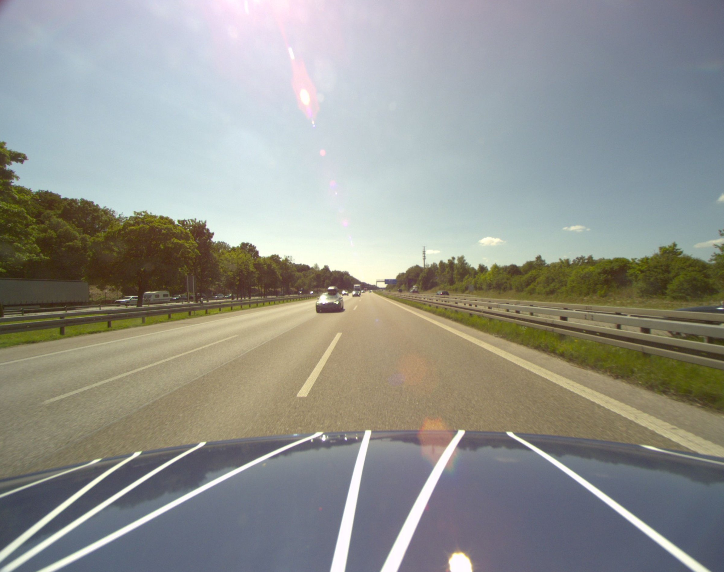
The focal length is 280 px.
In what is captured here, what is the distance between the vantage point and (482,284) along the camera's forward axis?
256 ft

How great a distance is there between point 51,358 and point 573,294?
175 ft

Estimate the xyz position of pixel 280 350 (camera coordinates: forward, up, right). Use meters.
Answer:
(7.93, -1.85, -2.32)

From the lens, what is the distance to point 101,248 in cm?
2793

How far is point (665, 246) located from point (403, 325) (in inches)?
1574

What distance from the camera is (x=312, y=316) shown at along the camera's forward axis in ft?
58.2

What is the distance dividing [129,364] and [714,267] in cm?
4520

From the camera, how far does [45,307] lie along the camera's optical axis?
3465cm

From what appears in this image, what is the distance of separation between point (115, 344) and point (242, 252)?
4854 cm

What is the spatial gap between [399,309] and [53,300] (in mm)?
43759

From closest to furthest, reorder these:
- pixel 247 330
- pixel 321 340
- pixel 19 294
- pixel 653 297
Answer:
pixel 321 340 < pixel 247 330 < pixel 653 297 < pixel 19 294

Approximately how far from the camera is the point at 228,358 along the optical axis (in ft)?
23.5

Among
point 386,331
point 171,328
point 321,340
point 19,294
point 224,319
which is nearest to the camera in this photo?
point 321,340

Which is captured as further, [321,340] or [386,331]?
[386,331]

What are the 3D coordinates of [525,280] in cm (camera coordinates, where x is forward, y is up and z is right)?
(5680, 107, 3410)

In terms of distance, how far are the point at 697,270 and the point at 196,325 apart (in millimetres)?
45559

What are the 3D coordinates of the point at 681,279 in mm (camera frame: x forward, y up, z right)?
(27016, 609, 32218)

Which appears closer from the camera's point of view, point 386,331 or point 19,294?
point 386,331

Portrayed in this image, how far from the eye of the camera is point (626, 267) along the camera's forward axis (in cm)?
3587

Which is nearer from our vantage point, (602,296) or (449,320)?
(449,320)

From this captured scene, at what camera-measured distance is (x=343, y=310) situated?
2250 centimetres

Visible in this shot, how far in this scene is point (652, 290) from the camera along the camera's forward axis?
97.7ft

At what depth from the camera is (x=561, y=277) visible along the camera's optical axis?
46239 mm
